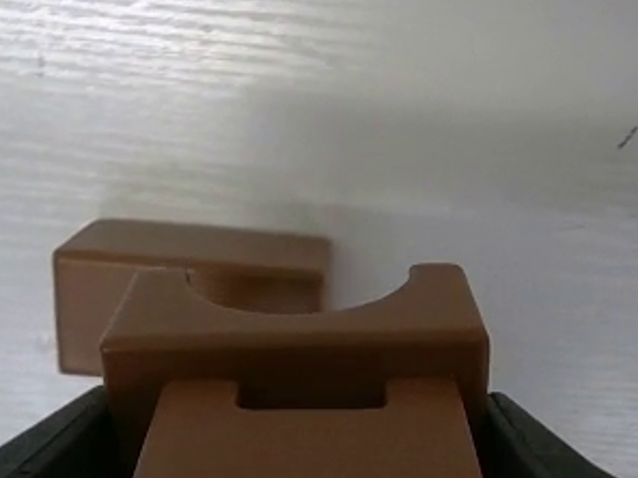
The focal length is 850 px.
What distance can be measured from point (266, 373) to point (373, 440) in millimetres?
21

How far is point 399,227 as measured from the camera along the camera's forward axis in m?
0.205

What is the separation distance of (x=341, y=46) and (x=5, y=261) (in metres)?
0.100

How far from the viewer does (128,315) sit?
0.135 meters

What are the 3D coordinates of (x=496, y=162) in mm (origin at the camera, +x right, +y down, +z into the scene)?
(42, -18, 199)

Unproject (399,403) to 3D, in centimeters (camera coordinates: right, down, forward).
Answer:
(1.2, 2.4, 12.1)

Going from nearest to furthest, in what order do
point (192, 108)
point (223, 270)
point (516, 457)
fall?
point (516, 457)
point (223, 270)
point (192, 108)

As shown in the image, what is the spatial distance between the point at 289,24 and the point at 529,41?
0.177 ft

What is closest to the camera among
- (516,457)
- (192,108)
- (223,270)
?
(516,457)

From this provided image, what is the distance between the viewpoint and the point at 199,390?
0.125 m

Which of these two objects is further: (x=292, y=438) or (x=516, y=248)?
(x=516, y=248)

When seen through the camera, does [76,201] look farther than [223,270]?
Yes

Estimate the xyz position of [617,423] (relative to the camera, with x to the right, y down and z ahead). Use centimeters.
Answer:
(7.7, 4.7, 21.4)

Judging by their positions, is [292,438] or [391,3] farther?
[391,3]

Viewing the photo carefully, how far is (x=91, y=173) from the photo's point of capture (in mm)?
208

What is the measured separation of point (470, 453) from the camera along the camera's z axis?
11.0 centimetres

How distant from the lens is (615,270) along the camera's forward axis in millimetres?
204

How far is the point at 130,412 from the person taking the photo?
129 mm

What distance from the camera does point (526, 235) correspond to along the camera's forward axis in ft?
0.667

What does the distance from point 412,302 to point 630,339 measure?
0.321 feet

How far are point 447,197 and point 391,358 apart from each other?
8.5 centimetres

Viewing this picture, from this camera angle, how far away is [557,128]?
196mm
